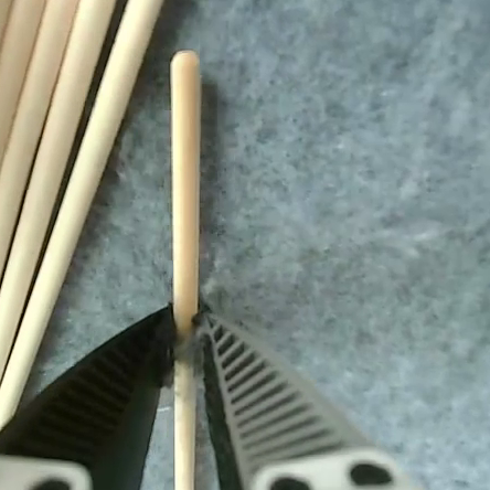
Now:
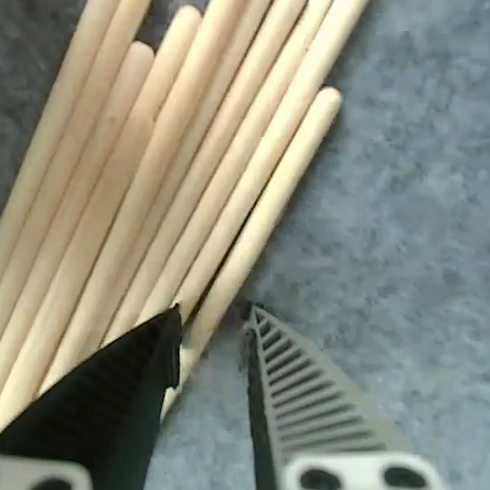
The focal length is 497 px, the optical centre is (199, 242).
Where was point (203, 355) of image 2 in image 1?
[77, 245]
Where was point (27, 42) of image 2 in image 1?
out of view
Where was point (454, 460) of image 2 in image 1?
[365, 323]
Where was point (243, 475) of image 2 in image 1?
hidden
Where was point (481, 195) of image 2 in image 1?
[357, 0]
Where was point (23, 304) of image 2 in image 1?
out of view
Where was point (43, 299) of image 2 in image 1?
out of view
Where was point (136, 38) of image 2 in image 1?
out of view
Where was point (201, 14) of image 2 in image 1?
out of view
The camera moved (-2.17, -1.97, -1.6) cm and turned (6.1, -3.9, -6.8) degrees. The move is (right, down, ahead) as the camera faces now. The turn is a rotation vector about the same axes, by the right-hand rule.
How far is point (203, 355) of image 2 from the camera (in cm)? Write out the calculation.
Match in image 1: (77, 245)
Lens distortion: small
Corrected for the turn = (77, 245) rotated by (-6.1, 3.9, 6.8) degrees = (109, 285)
Disparity in x = 109 - 203 = -94 px
Pixels from centre = 109 - 199 = -90 px
Depth = (focal length * move right - pixels from centre * move ahead) / disparity = (497 * (-2.17) - (-90) * (-1.6)) / (-94) = (-1078.49 - 144) / (-94) = -1222.49 / (-94) = 13.0 cm
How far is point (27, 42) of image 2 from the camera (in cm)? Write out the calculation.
Match in image 1: out of view, so can't triangulate
Depth: about 10.9 cm
